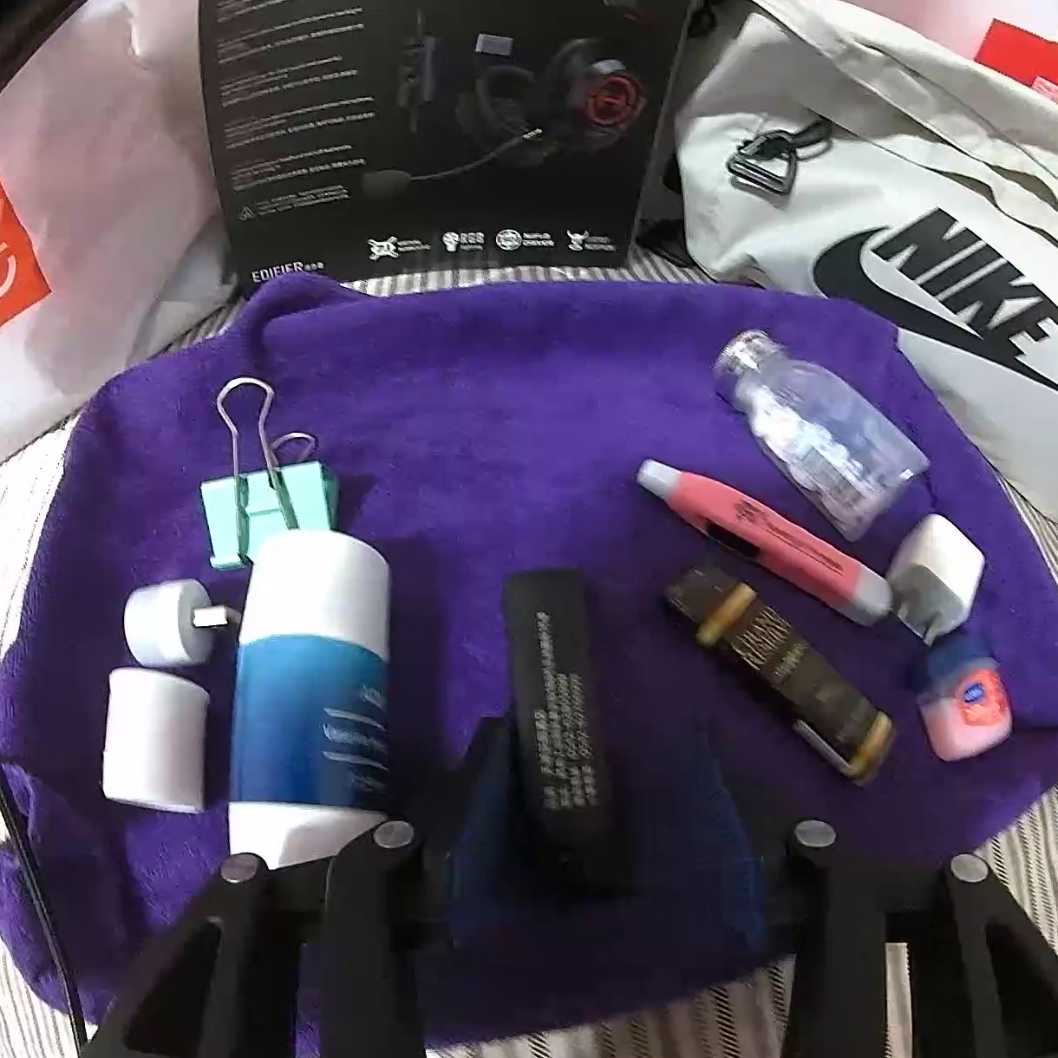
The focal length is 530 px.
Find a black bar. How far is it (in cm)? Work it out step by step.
Position in the image: (564, 734)
Endpoints: (518, 739), (598, 728)
Size in the image = sqrt((598 - 518)**2 + (739 - 728)**2) = 81 px
Physical size ~ 1.8 cm
Depth = focal length * physical size / size in the image = 530 * 1.8 / 81 = 11.8 cm
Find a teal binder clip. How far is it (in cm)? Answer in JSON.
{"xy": [265, 508], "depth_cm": 12.9}
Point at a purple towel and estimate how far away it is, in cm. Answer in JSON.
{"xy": [482, 413], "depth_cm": 17.3}
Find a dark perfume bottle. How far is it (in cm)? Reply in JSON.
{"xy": [786, 673], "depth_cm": 13.4}
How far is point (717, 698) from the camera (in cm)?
14.0
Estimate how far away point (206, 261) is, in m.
0.168
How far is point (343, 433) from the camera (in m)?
0.160
